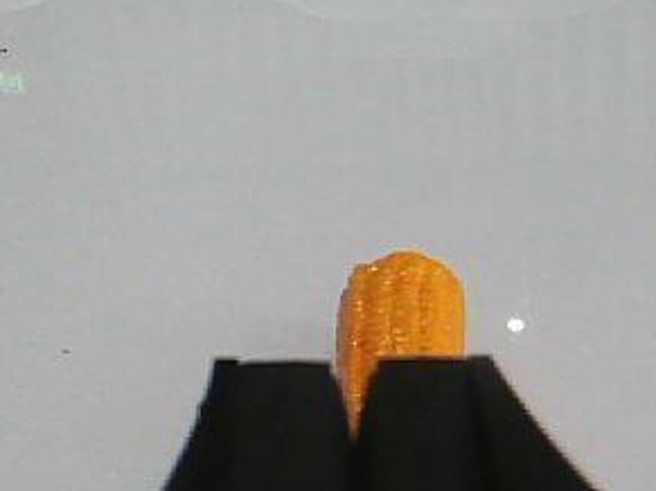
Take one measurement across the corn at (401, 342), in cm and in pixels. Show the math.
True size ≈ 4.4 cm
Endpoints: (337, 342), (465, 342)
Size in pixels = 465 − 337 = 128 px
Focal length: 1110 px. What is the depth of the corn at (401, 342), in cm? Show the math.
Depth = focal length × true size ÷ size in pixels = 1110 × 4.4 ÷ 128 = 38.2 cm
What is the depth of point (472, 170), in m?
0.563
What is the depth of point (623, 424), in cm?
38.6
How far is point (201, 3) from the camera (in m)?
0.842
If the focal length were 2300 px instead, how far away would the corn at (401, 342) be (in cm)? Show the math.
Depth = focal length × true size ÷ size in pixels = 2300 × 4.4 ÷ 128 = 79.1 cm
